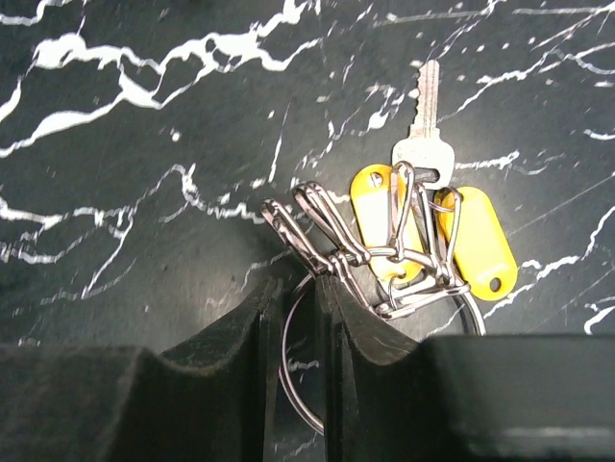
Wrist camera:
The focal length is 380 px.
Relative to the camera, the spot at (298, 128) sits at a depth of 6.0 inches.
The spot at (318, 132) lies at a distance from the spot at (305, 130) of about 0.2 inches.
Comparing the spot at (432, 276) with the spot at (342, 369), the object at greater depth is the spot at (432, 276).
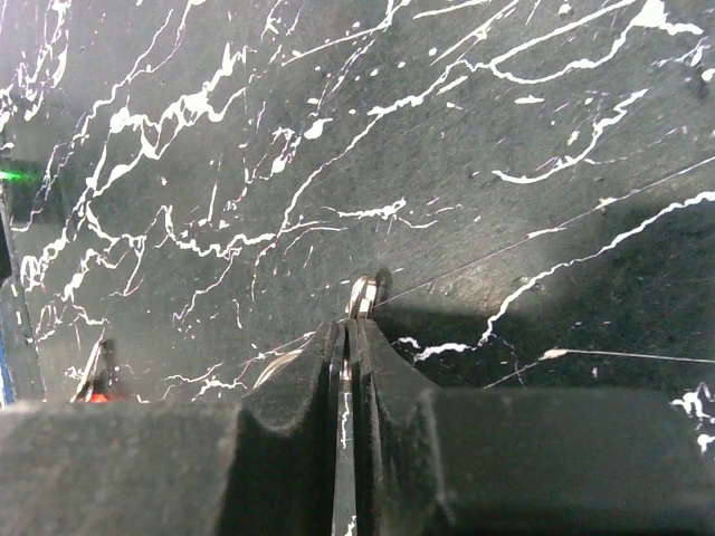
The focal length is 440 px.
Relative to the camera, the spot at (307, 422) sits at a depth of 2.5 inches.
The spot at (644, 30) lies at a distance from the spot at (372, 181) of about 3.3 inches.
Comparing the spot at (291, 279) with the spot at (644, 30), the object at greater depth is the spot at (291, 279).
